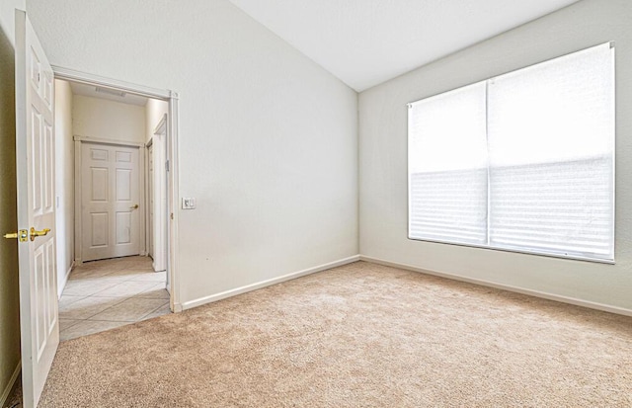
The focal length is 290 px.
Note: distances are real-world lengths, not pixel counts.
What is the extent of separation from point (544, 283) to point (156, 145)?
5.39 meters

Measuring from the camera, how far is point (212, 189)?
3.16 meters

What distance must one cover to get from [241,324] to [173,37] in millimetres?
2819

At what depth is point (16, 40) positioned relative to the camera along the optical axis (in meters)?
1.44

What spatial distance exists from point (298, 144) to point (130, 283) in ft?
9.55

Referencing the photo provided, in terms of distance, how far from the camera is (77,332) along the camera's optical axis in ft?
8.13

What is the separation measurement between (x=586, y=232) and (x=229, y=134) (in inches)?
147

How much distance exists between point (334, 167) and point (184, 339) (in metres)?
3.14

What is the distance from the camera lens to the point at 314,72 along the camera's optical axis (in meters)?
4.28

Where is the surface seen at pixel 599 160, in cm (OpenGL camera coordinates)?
(263, 40, -272)

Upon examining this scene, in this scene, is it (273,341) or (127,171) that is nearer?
(273,341)

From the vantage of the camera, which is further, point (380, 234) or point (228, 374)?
point (380, 234)

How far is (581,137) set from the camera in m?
2.81

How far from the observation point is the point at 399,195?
4.45m

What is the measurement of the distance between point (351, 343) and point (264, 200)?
2.03 meters

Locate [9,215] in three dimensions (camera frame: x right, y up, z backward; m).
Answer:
(-1.84, -0.07, -1.76)

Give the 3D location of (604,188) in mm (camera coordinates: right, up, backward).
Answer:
(2655, 145, -2695)

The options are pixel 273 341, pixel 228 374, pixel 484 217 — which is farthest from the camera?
pixel 484 217

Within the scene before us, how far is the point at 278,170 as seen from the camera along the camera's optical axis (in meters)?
3.83

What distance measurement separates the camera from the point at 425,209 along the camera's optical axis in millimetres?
4172

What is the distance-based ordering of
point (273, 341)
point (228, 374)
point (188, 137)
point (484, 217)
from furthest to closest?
point (484, 217) > point (188, 137) > point (273, 341) > point (228, 374)

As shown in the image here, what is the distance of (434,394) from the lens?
165 cm

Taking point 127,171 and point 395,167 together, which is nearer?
point 395,167
